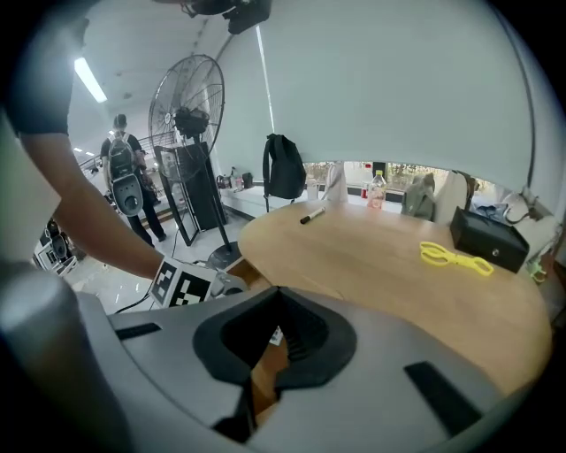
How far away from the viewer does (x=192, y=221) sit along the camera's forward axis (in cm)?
153.2

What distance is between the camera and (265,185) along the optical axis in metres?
1.091

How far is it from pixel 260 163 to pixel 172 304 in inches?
59.45

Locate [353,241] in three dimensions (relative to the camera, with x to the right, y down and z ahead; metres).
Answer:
(0.194, 0.049, 0.327)

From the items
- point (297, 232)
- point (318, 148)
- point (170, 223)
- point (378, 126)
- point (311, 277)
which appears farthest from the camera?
point (170, 223)

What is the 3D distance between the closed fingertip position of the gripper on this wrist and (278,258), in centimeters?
20.9

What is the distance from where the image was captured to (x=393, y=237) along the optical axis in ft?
0.997

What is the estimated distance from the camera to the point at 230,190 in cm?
185.7

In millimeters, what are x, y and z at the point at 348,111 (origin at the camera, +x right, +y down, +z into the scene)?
(399, -658, 602)

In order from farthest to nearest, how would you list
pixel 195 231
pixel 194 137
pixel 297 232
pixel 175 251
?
1. pixel 195 231
2. pixel 175 251
3. pixel 194 137
4. pixel 297 232

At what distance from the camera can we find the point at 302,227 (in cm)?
43.3

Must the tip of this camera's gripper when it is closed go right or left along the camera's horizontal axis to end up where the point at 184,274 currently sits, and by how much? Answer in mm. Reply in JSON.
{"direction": "left", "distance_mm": 114}

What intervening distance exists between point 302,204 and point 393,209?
506mm

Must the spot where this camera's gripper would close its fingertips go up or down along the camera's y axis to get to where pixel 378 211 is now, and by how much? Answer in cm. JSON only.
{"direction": "up", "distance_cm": 10.0}

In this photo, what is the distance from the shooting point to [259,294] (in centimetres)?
9.0

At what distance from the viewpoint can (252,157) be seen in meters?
1.496

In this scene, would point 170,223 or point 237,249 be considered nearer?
point 237,249

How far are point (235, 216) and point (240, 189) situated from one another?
0.472 meters

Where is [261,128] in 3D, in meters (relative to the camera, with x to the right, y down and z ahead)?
(-0.191, -0.953, 1.188)

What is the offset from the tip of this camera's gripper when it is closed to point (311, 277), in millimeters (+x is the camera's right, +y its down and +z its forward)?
(69, 55, 141)

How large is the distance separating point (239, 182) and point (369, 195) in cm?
151.9

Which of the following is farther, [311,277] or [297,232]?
[297,232]

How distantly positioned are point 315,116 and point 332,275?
98.7 cm

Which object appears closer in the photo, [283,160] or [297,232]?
[297,232]

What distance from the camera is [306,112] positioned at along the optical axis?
2.591 ft

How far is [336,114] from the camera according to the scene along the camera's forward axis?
65.8cm

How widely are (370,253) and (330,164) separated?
28.98 inches
